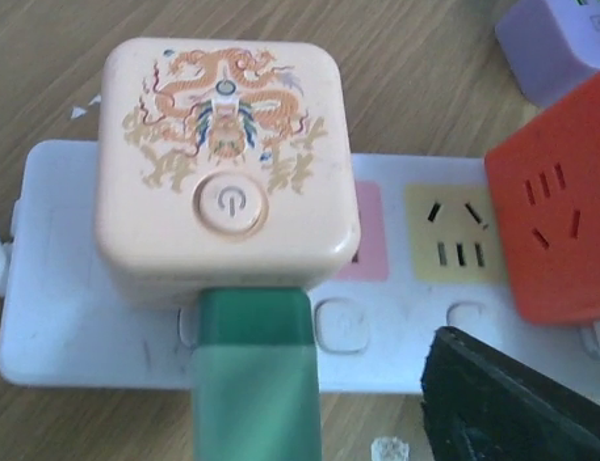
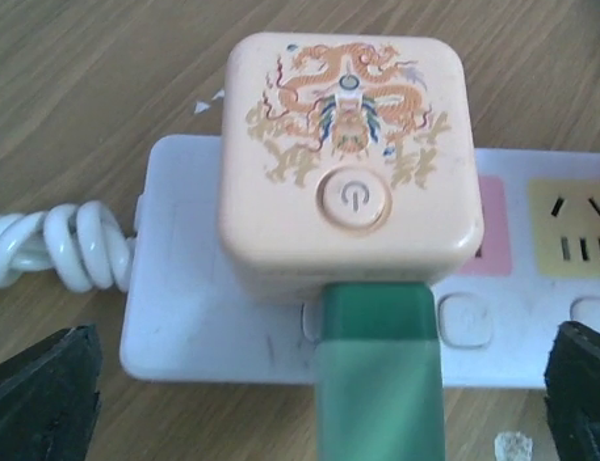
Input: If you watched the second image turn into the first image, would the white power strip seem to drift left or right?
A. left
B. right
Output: A
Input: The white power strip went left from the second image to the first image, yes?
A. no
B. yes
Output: B
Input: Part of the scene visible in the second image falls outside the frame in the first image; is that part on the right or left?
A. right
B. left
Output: B
